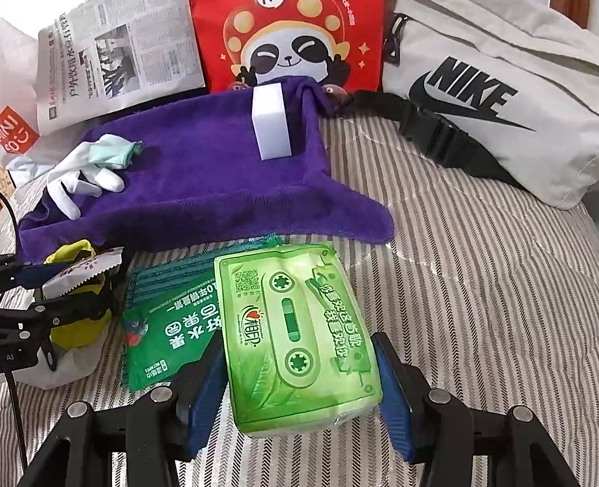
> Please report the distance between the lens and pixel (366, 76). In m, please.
0.32 m.
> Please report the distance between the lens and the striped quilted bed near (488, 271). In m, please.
0.19 m.
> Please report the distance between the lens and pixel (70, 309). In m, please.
0.15 m.
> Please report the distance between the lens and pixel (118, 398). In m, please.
0.15 m.
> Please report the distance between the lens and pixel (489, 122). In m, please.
0.23 m.
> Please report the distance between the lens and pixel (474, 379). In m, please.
0.15 m.
